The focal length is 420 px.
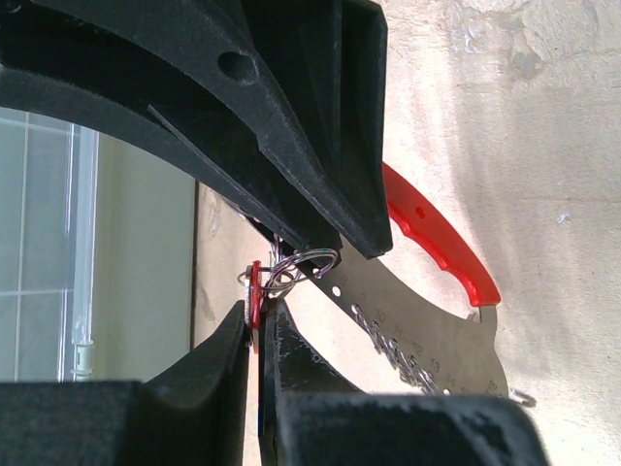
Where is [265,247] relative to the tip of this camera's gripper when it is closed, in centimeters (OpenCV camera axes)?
(-1.9, -1.4, 17.7)

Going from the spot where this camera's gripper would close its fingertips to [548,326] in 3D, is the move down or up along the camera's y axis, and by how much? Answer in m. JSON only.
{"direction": "down", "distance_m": 0.019}

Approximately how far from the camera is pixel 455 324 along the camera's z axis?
186 millimetres

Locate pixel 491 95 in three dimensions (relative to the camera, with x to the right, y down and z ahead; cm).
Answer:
(9.5, -7.2, 22.5)

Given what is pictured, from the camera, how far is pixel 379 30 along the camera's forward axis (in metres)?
0.133

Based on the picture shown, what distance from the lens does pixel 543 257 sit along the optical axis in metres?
0.207

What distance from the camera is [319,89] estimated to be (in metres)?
0.123

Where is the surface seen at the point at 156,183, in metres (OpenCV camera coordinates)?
(-0.125, -0.040, 0.330)

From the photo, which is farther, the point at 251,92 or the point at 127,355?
the point at 127,355

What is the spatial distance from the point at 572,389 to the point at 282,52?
195 millimetres

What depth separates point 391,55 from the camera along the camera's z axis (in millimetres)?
263

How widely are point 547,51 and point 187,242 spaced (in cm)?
29.1

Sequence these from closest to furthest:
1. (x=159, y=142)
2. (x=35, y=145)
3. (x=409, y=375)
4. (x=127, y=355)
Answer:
(x=159, y=142)
(x=409, y=375)
(x=35, y=145)
(x=127, y=355)

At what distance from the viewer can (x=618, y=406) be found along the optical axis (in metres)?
0.187

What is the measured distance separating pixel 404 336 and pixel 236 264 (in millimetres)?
203

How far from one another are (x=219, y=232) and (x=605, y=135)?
10.70 inches

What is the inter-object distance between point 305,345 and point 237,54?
0.069m

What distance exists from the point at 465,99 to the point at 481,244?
0.080m

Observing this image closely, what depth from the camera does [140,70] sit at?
11.0 centimetres

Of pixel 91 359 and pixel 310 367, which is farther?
pixel 91 359

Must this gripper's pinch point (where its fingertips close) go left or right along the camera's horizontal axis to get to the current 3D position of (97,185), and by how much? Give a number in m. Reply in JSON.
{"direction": "left", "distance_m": 0.129}

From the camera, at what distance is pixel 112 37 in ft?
0.346

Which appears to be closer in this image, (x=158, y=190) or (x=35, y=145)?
(x=35, y=145)

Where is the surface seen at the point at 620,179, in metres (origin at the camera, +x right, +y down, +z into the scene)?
(0.136, -0.024, 0.191)

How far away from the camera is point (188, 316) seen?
367 millimetres

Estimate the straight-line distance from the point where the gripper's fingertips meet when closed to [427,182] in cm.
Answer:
14.0

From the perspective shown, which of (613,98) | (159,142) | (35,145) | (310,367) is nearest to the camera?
(310,367)
